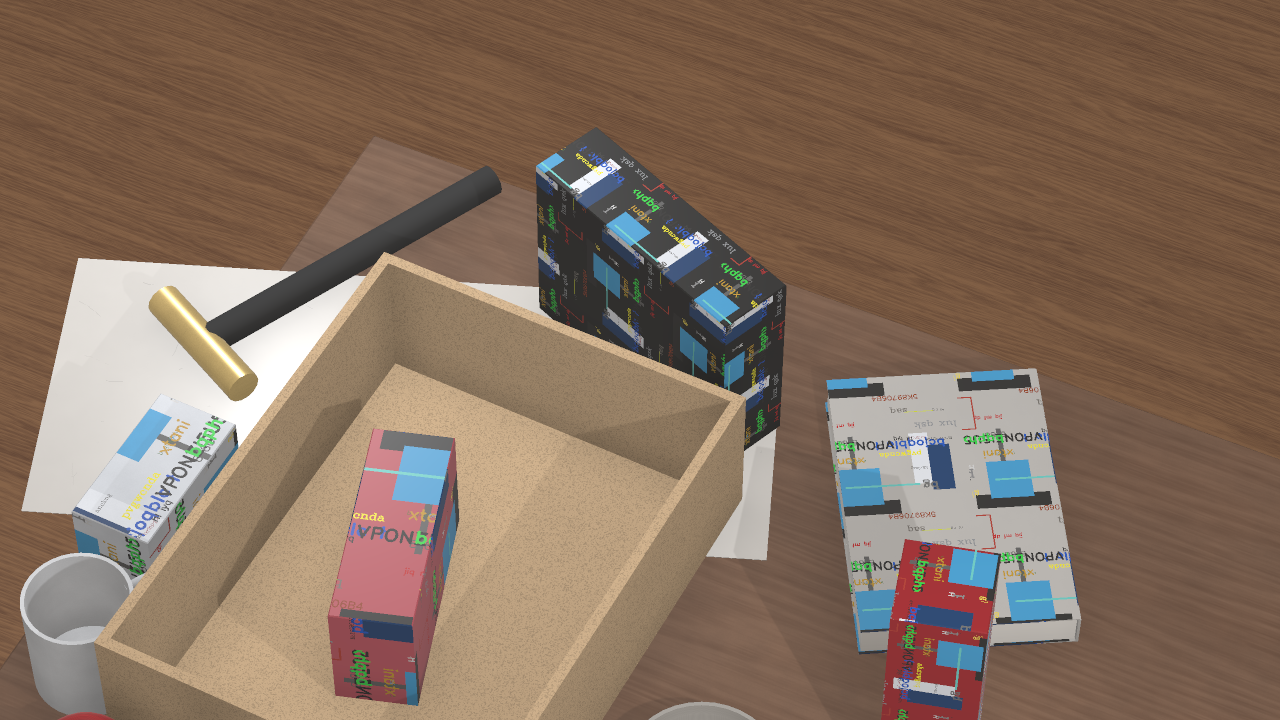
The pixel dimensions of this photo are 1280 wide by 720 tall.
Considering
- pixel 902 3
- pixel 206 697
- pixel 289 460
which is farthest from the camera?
pixel 902 3

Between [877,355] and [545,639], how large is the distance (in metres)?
0.368

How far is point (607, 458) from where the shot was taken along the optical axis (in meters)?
2.958

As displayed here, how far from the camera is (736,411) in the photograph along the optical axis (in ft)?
9.307

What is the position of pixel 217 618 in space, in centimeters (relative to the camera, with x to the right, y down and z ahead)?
(-30.6, 18.7, 286.3)

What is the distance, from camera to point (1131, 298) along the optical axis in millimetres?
3900

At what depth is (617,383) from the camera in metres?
2.894

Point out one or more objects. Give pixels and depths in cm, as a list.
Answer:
- book (952, 492): 290.8 cm

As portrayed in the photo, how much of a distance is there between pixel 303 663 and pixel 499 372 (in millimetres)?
276

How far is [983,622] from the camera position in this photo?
8.561 ft

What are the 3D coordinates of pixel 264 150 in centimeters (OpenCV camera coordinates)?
(-38.2, -21.3, 402.2)

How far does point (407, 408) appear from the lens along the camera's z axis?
2.987 m

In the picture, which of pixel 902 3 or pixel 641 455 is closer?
pixel 641 455

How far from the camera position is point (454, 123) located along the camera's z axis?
4.047 meters

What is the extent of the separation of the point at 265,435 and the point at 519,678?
0.826 ft

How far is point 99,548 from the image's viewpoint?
286.4 centimetres

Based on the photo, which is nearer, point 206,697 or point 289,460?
point 206,697

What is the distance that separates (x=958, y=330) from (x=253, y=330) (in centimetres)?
104.5
